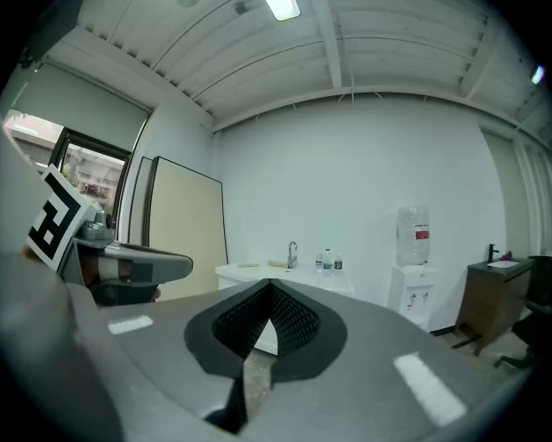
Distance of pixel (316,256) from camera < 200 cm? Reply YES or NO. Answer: YES
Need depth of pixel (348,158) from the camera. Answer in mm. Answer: 1154 mm
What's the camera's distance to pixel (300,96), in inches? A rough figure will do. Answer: 49 in
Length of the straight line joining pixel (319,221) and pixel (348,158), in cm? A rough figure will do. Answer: 70 cm
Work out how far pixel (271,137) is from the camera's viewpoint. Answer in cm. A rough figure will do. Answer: 153 cm
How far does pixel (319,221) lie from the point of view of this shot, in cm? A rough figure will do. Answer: 123 cm
